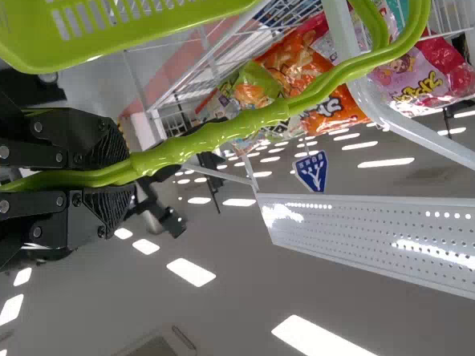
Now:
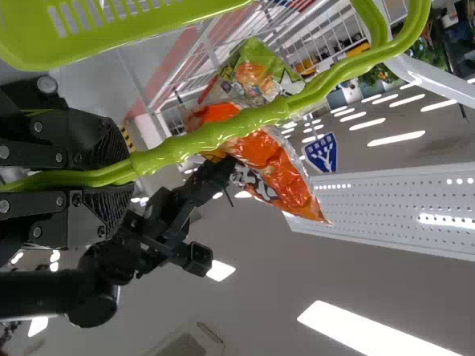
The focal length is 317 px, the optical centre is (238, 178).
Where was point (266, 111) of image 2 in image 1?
moved
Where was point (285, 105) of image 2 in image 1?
moved
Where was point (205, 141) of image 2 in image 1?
moved
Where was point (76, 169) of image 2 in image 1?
on the gripper
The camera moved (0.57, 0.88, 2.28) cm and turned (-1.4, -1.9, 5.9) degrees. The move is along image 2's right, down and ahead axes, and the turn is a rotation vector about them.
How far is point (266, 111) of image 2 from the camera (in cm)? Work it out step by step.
Match in image 1: it moved, so can't triangulate
Estimated depth ≈ 15.9 cm
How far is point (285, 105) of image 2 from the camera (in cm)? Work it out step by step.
Match in image 1: it moved, so can't triangulate
Estimated depth ≈ 15.8 cm
